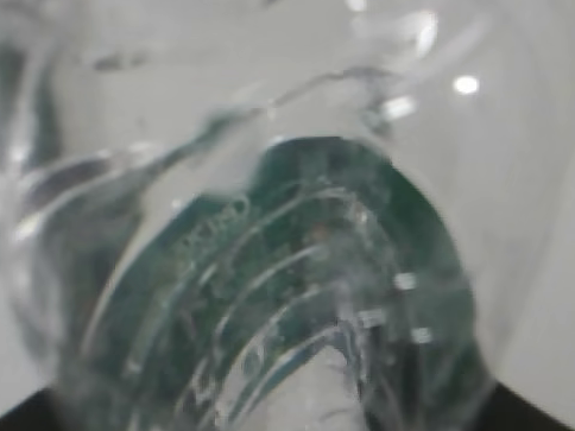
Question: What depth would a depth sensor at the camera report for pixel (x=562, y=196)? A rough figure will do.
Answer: About 12 in.

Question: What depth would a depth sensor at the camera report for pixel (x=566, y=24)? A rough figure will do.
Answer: About 12 in.

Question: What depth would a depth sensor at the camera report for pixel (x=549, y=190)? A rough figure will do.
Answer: About 12 in.

